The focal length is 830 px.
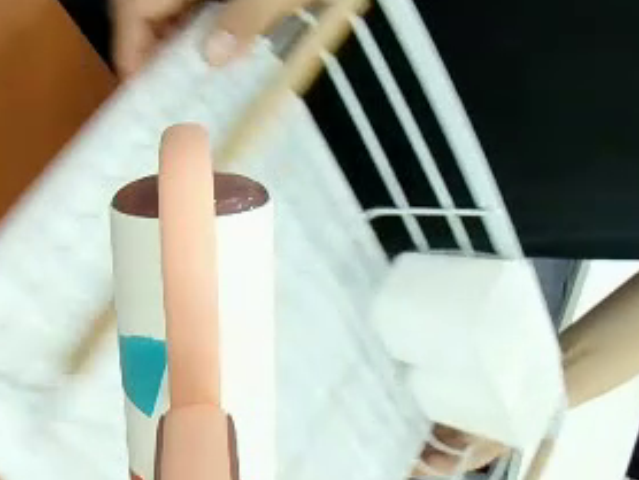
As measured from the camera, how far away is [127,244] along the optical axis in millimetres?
168

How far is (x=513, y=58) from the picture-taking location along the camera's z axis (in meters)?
0.53

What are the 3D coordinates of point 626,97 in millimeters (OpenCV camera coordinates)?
(197, -92, 505)

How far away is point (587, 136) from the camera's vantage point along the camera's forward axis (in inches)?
20.99

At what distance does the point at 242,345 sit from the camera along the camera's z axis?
0.17 meters

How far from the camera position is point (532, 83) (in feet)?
1.75

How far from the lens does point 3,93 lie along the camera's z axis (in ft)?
1.54

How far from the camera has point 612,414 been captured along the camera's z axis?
150.5 cm

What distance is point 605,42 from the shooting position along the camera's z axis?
49.6cm

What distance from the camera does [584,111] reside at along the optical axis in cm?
52.3
